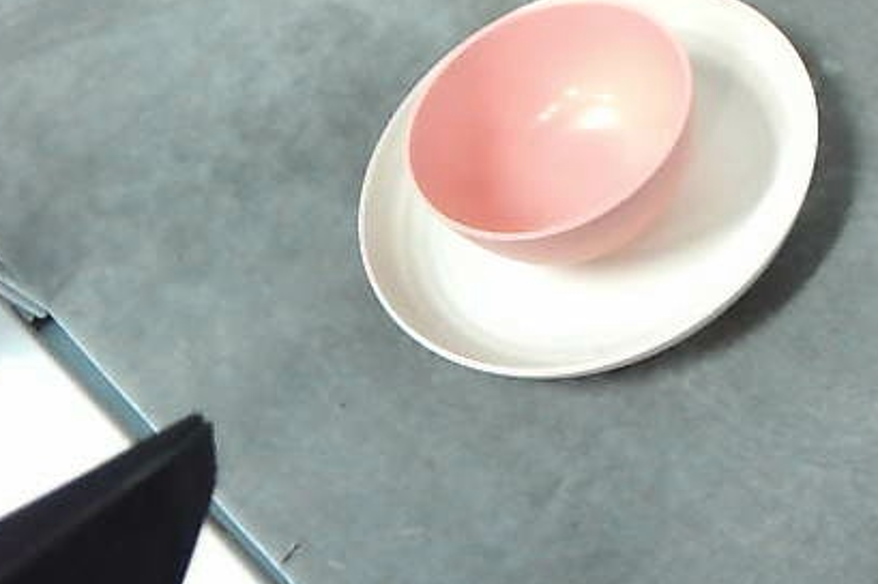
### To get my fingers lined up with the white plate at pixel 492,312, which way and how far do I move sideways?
Best guess: 3.2 cm to the left.

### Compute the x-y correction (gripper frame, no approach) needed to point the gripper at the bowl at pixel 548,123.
It's 0.9 cm to the left and 4.8 cm down.

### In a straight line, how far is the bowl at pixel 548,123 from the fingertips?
32.0 cm from the fingertips.

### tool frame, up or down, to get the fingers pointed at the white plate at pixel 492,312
Go down.

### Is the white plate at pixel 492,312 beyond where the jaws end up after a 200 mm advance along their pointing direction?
Yes

